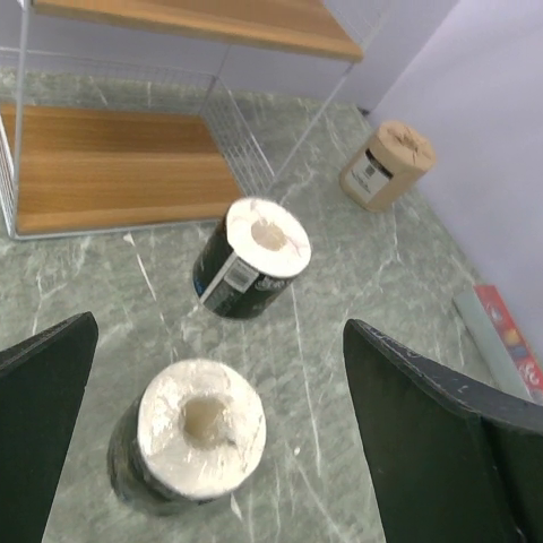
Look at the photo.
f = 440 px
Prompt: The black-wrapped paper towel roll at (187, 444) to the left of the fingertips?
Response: yes

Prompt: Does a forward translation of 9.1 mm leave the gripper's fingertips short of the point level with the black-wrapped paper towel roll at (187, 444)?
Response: yes

